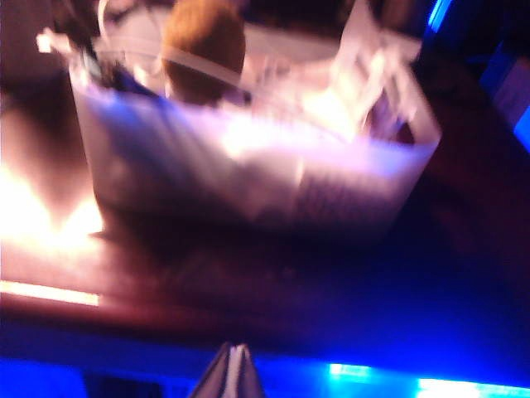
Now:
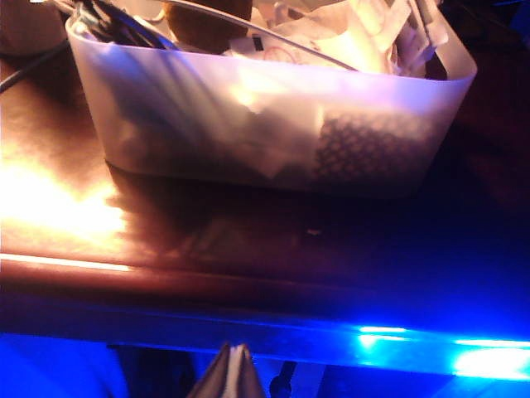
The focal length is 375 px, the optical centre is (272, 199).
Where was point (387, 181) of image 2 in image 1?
[358, 230]
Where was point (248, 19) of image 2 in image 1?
[240, 73]
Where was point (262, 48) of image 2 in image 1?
[251, 103]
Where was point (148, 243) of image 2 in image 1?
[131, 278]
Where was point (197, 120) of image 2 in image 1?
[186, 165]
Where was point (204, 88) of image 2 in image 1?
[196, 138]
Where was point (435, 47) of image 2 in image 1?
[404, 118]
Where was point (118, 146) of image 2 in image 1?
[109, 182]
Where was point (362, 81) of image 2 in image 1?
[338, 144]
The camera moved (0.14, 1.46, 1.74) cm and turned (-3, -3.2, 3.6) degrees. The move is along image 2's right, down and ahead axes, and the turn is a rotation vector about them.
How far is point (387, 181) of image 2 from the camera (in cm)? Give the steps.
Match in image 1: (358, 230)
Lens distortion: small
Without the rotation = (358, 230) rotated by (3, 3.2, -3.6) degrees = (381, 204)
Disparity in y = 204 - 181 = 23 px
Pixels from centre = 204 - 199 = 5 px
Depth = (focal length * move down - pixels from centre * move ahead) / disparity = (375 * 1.46 - 5 * 1.74) / 23 = (547.5 - 8.7) / 23 = 538.8 / 23 = 23.4 cm
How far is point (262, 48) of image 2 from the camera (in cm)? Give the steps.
Match in image 1: (251, 103)
Lens distortion: small
Without the rotation = (251, 103) rotated by (3, 3.2, -3.6) degrees = (265, 83)
Disparity in y = 83 - 48 = 35 px
Pixels from centre = 83 - 199 = -116 px
Depth = (focal length * move down - pixels from centre * move ahead) / disparity = (375 * 1.46 - (-116) * 1.74) / 35 = (547.5 - (-201.84)) / 35 = 749.34 / 35 = 21.4 cm
